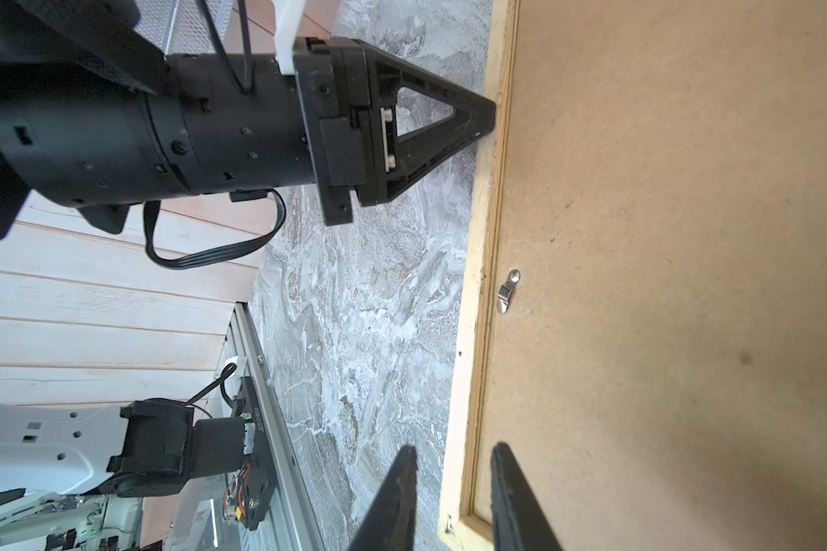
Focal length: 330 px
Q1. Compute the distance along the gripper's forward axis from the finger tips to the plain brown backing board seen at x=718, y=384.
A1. 0.9 in

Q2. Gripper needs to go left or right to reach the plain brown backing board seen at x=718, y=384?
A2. right

